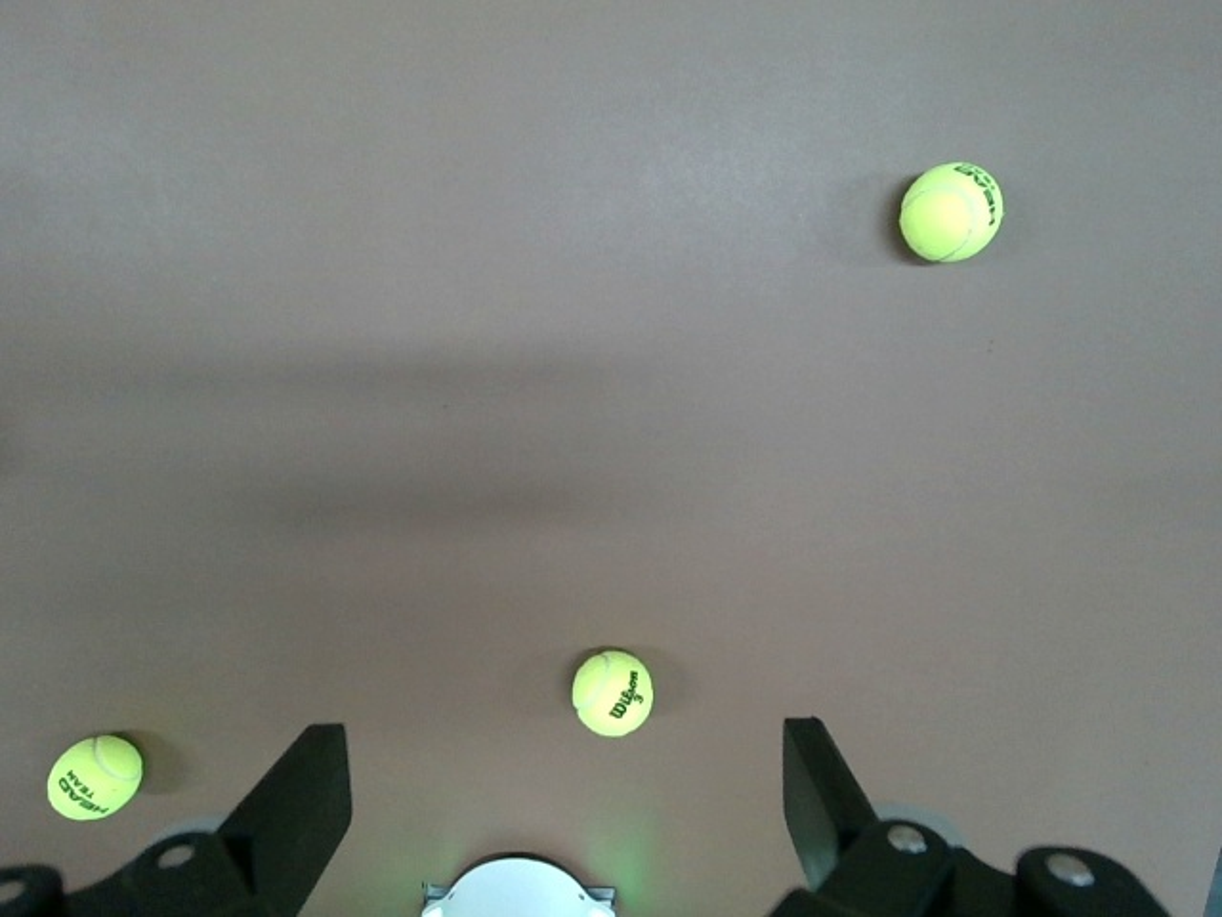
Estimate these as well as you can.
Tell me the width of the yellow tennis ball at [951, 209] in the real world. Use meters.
I'd put it at 0.066 m.

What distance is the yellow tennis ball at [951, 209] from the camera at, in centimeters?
49.8 cm or so.

